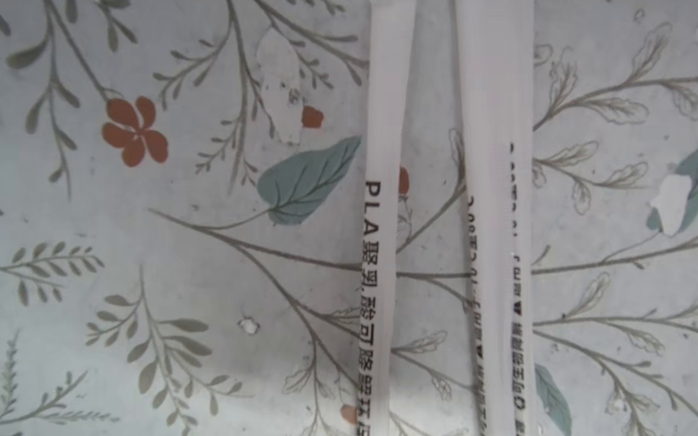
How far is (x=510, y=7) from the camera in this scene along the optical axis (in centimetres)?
9.4

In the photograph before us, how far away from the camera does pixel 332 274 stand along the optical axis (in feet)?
0.344

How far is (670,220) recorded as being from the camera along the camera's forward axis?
0.102 metres

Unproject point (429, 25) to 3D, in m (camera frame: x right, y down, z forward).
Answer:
(0.020, -0.045, 0.097)

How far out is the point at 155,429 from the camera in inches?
4.42

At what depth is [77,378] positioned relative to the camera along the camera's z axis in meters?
0.112

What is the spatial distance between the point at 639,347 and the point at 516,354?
38mm

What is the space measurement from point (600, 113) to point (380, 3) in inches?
2.53

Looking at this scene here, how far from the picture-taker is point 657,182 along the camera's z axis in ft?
0.332

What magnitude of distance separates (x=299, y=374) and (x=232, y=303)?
2.9cm

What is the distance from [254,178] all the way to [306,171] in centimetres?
1.5

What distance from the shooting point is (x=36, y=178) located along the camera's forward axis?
106mm

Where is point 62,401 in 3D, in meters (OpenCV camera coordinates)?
(-0.090, 0.055, 0.113)

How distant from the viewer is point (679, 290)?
0.104 meters

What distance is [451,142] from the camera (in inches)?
3.92

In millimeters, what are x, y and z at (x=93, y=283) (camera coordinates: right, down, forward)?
(-75, 19, 108)

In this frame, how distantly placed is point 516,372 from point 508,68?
0.266ft

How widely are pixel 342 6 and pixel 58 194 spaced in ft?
0.302
